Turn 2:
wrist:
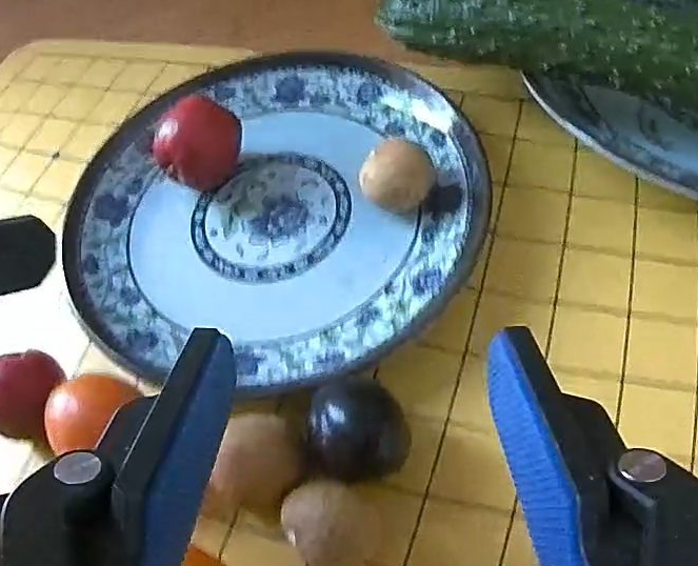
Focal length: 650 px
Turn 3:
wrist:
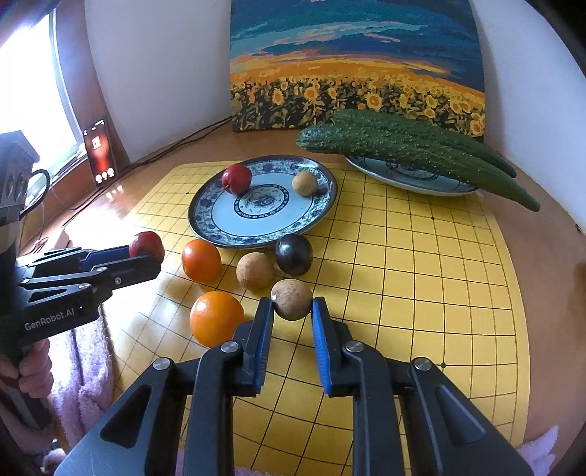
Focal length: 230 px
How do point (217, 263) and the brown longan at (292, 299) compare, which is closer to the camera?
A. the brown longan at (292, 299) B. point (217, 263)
A.
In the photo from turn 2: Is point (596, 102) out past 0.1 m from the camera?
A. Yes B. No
A.
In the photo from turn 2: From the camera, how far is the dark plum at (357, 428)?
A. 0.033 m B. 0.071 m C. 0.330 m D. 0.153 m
D.
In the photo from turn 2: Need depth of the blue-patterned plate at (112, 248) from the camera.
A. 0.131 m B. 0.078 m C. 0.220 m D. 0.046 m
C.
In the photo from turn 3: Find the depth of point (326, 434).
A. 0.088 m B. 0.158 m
A.
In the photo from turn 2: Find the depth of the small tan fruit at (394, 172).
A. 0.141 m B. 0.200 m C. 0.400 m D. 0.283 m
B.
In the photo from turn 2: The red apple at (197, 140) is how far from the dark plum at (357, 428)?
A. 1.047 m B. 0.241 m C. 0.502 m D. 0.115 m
D.
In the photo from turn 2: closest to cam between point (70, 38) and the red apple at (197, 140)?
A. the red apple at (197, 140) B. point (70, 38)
A.
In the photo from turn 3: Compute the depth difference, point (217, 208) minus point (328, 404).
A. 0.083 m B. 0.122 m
B.
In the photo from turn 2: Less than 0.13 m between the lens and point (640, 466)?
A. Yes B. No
A.
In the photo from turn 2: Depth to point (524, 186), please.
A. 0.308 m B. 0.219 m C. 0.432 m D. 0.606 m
B.
